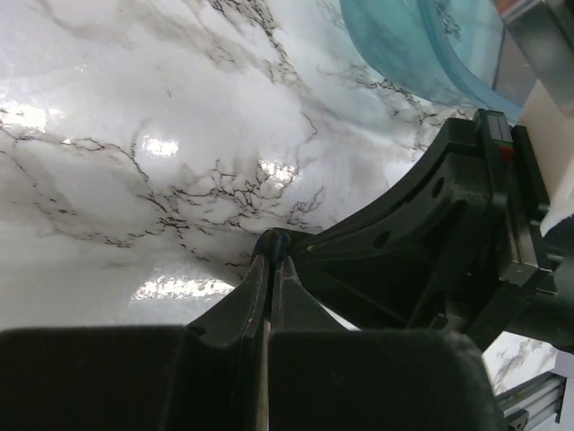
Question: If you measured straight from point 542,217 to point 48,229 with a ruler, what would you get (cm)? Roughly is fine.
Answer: 18 centimetres.

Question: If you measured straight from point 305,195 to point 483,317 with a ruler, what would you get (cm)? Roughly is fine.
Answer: 12 centimetres.

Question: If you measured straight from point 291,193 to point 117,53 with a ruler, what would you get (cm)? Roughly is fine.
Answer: 11 centimetres.

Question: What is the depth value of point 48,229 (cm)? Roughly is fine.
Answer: 14 centimetres.

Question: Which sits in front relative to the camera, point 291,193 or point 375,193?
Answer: Point 291,193.

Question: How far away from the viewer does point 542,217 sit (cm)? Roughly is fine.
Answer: 10 centimetres.

